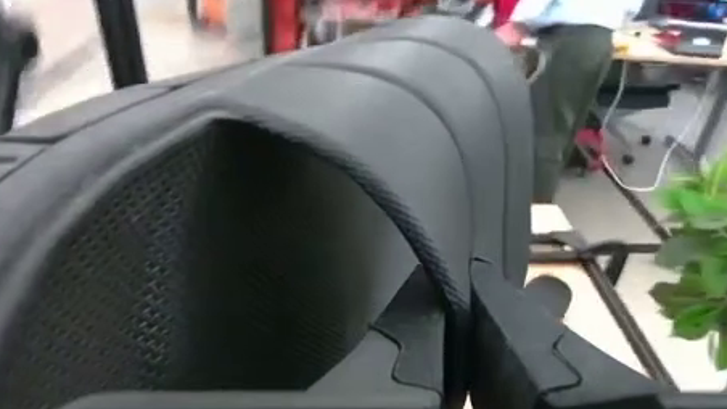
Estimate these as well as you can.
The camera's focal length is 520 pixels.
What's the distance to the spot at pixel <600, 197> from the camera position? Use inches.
106.4 inches

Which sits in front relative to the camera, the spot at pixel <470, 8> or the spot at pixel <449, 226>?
The spot at pixel <449, 226>

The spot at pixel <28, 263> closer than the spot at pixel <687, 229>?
Yes

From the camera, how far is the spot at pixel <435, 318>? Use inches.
3.0 inches

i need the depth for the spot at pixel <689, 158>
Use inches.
115.7 inches

